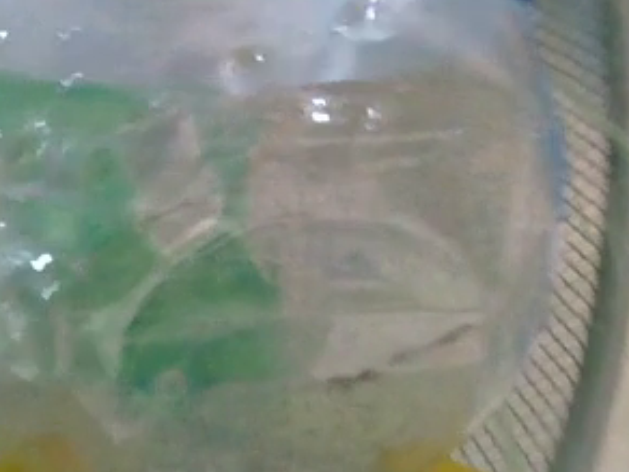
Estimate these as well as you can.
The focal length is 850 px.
<question>Note to self: check how much farther the spot at pixel (608, 104) is from the camera than the spot at pixel (240, 279).</question>
<answer>0.117 m.</answer>
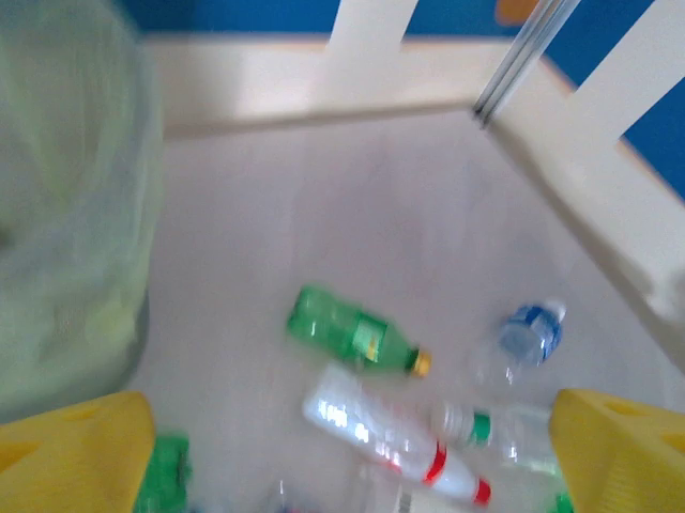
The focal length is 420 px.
<question>Note to self: check how much farther the spot at pixel (353, 59) is from the camera than the spot at pixel (174, 337).</question>
<answer>0.194 m.</answer>
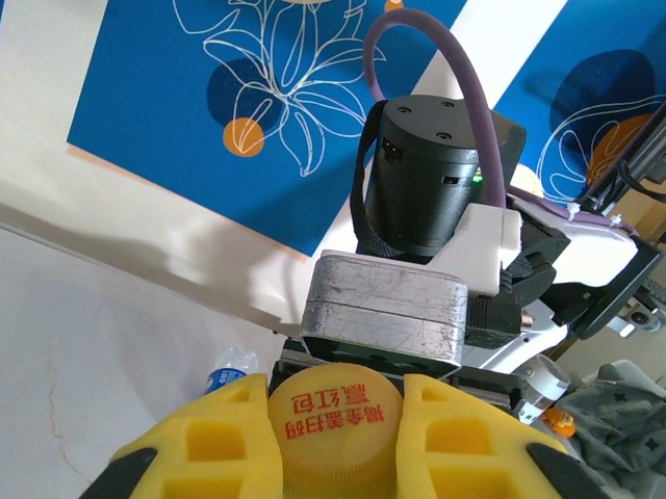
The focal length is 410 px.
<question>Note to self: check how much farther the spot at pixel (567, 300) is from the camera than the spot at pixel (434, 336).</question>
<answer>0.335 m.</answer>
